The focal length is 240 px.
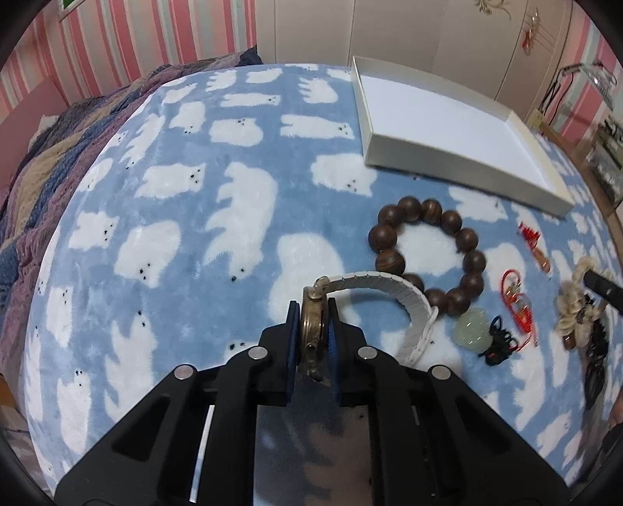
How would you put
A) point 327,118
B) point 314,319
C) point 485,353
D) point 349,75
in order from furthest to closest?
point 349,75 → point 327,118 → point 485,353 → point 314,319

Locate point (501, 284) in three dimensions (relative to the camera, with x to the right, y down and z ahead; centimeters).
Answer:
(15.8, 3.0, 15.2)

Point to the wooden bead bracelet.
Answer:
(428, 259)

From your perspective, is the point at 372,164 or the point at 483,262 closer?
the point at 483,262

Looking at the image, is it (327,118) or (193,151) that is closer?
(193,151)

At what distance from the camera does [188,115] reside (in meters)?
0.234

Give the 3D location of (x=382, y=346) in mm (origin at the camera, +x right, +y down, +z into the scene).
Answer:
(43, 58, 131)

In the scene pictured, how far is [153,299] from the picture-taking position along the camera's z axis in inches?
5.23

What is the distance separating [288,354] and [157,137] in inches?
10.77

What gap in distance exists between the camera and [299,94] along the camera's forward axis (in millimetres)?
260

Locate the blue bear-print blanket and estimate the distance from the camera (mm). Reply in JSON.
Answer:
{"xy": [195, 195], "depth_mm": 175}

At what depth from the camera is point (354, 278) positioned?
0.406ft

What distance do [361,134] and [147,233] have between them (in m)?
0.216

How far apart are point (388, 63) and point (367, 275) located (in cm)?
35.8

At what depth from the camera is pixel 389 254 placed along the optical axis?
0.476 ft

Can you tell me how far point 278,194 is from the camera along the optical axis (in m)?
0.179

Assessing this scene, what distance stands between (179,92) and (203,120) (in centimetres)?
13.7

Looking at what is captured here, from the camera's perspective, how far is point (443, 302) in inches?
5.16

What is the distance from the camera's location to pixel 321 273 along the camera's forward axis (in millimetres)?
151
